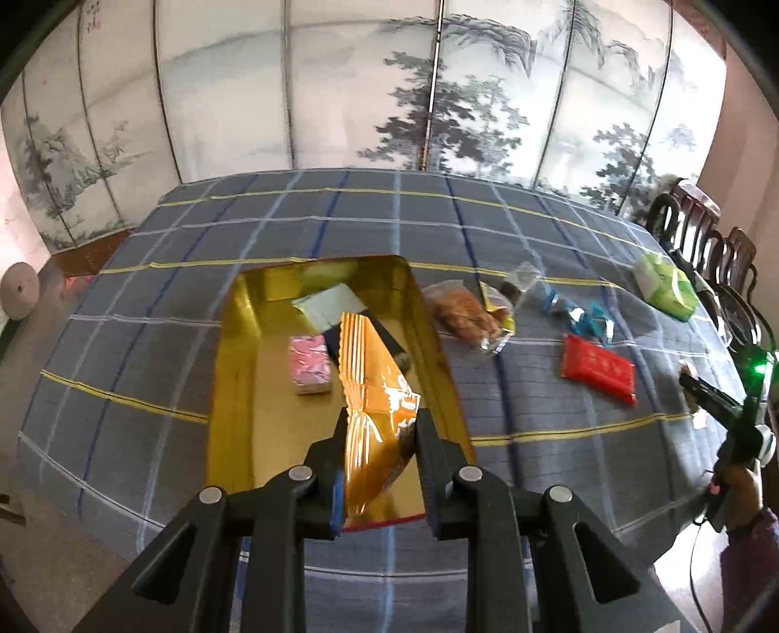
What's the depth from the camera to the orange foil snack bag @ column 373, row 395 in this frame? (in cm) 11.0 centimetres, roughly.
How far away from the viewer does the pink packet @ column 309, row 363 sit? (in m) Depth: 0.250 metres.
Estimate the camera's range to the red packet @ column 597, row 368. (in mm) Somewhere near 274 millimetres.
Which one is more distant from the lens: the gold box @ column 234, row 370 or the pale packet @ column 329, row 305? Farther: the pale packet
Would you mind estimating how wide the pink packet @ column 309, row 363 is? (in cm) Roughly 3.5 centimetres.
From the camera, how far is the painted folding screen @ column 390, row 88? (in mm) Its depth is about 753 millimetres.
